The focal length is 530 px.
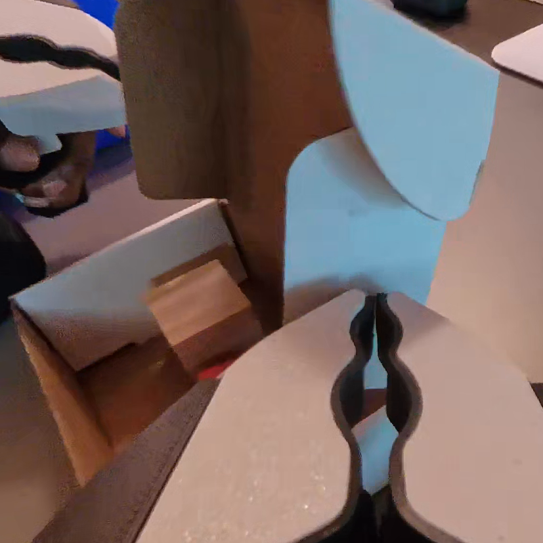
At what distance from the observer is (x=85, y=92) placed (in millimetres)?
229

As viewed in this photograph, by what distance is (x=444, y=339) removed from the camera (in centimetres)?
10.1

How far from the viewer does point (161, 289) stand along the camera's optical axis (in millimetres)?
261

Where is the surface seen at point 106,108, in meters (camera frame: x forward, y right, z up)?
(0.231, -0.059, 0.061)

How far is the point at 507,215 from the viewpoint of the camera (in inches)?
11.90

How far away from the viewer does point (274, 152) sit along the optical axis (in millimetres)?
183

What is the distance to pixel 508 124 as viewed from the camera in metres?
0.372

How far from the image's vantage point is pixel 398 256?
139 millimetres

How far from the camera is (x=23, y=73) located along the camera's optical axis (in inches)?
9.35

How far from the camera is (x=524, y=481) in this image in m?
0.068
